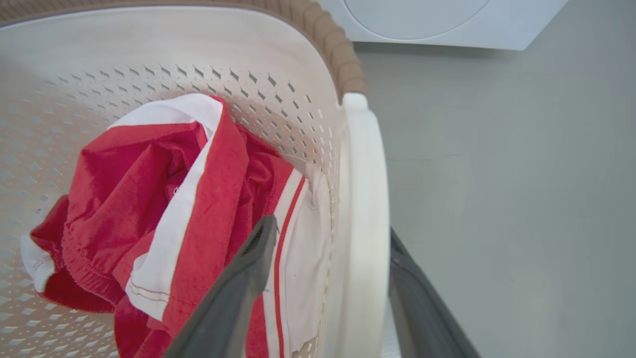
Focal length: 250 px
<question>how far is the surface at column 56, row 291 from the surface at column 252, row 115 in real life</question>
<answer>Close to 201 mm.</answer>
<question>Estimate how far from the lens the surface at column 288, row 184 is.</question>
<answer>Roughly 163 mm from the viewpoint.</answer>
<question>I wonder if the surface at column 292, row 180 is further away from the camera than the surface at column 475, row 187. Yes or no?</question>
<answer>No.</answer>
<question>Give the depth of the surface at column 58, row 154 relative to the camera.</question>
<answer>It's about 199 mm away.</answer>
